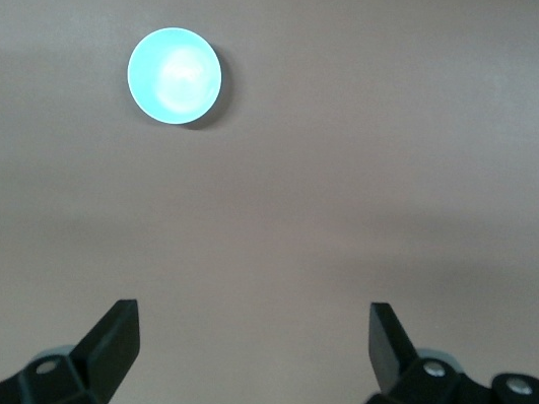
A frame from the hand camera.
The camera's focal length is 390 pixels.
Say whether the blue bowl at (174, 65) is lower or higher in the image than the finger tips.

higher

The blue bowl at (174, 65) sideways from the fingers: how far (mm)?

left 134

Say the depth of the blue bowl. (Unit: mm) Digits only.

532

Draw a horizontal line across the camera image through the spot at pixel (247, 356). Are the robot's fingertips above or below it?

above

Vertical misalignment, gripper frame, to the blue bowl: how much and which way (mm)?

up 155

